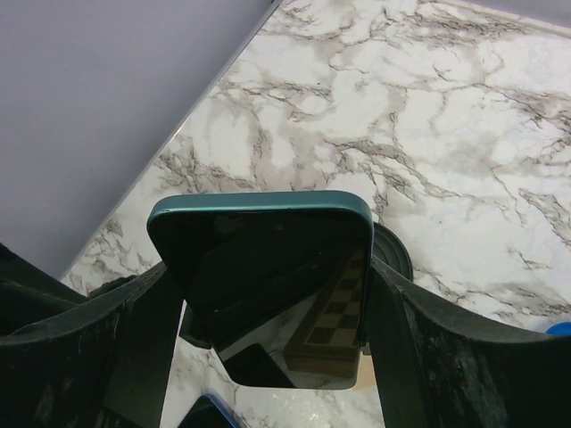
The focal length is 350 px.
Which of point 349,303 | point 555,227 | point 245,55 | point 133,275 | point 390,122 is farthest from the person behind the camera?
point 245,55

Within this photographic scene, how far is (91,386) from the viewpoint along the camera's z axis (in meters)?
0.078

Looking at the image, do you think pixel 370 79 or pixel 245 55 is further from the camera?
pixel 245 55

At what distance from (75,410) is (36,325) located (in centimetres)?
2.3

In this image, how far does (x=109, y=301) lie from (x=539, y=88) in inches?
16.52

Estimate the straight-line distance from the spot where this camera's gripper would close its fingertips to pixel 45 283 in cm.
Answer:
10.4

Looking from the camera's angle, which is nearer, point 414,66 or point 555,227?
point 555,227

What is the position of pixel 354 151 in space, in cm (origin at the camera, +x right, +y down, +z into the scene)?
(7.5, -7.3, 39.6)

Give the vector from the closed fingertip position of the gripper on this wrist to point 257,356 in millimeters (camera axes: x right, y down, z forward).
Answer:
(-8, 43, 8)

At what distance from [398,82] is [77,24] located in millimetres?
366

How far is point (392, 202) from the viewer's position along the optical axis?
36.3 cm

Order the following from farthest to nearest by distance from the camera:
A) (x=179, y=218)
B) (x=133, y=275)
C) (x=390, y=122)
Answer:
(x=133, y=275)
(x=390, y=122)
(x=179, y=218)

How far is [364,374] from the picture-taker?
317 mm

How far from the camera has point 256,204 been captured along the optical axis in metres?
0.101

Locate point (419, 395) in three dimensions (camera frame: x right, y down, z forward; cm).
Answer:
(3.0, 4.0, 7.8)

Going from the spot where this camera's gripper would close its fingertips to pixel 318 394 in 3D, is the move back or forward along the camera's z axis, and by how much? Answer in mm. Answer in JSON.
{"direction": "forward", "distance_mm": 184}

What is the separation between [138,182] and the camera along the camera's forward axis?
1.640ft

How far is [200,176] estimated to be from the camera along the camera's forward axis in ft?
1.519

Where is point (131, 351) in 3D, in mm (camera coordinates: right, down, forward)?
(-43, 38, 97)

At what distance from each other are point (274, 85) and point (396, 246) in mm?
270

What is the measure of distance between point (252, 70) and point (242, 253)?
17.01 inches

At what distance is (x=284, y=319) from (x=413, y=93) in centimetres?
34.3

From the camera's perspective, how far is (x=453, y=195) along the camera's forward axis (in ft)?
1.129

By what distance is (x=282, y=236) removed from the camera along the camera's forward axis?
0.353ft

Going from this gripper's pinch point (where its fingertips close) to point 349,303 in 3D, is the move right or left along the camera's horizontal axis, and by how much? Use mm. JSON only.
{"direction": "right", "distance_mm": 29}

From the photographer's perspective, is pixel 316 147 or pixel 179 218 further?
pixel 316 147

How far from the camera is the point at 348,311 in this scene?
0.433ft
